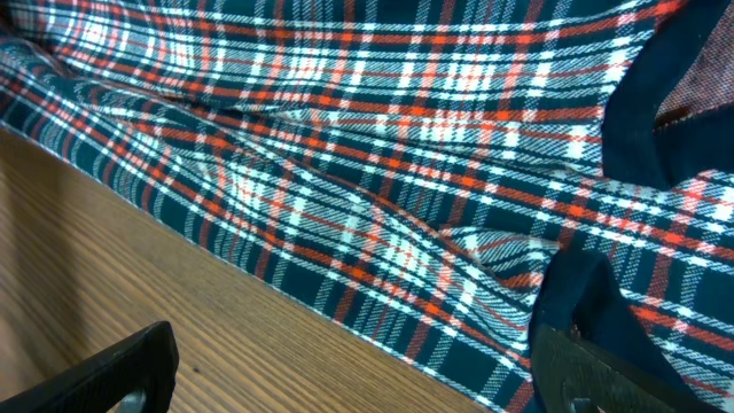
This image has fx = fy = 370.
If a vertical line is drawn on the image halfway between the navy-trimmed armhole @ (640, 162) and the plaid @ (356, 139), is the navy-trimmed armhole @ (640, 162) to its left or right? right
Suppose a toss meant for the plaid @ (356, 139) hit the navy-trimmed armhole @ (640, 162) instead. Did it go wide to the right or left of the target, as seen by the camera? right
